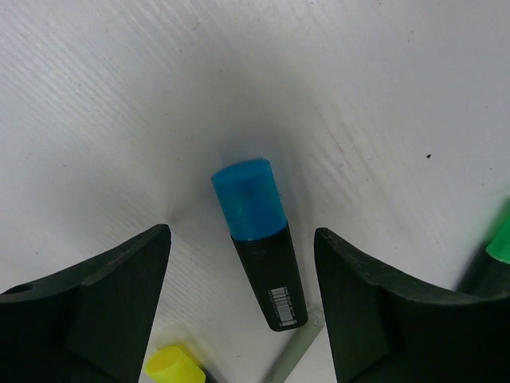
How much jaw opening does the blue-capped highlighter at (245, 187) require? 2.6 centimeters
Estimate how far from the lens the blue-capped highlighter at (245, 187) is. 12.9 centimeters
